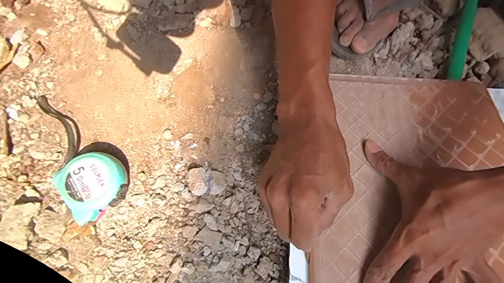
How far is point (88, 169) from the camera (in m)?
0.292
